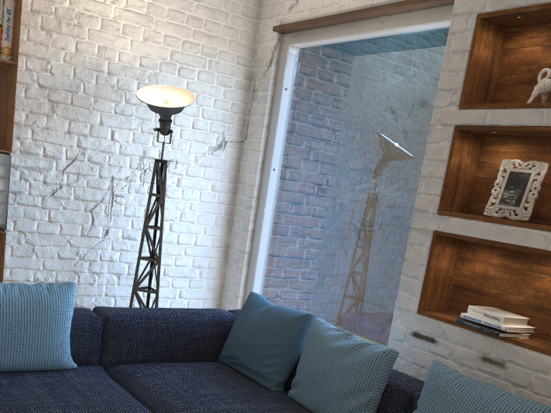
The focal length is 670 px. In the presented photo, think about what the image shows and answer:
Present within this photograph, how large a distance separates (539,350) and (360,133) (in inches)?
68.1

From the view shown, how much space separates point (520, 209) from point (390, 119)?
3.66 ft

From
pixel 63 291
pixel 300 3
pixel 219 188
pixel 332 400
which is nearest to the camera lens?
pixel 332 400

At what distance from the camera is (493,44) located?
302cm

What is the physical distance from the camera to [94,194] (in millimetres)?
4119

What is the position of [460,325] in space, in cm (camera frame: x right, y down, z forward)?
(77, 49, 280)

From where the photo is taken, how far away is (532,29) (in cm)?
295

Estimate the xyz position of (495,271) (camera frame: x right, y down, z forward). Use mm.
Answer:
(933, 280, 2905)

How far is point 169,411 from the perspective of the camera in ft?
8.66

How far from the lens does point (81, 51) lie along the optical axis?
158 inches

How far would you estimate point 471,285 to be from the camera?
118 inches

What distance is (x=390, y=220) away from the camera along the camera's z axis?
3589 millimetres

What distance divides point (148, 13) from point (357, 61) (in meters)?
1.28

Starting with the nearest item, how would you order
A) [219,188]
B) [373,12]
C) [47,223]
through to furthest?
[373,12], [47,223], [219,188]

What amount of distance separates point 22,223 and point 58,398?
1.62 m

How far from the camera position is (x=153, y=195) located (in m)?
3.94

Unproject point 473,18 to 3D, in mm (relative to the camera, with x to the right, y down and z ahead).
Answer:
(805, -746, 2976)

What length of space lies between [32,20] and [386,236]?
2.24m

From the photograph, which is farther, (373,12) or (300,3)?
(300,3)

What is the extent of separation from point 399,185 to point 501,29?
0.87 metres

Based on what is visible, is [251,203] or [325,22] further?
[251,203]

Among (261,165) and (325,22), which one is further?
(261,165)

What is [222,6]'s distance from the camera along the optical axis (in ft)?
14.7
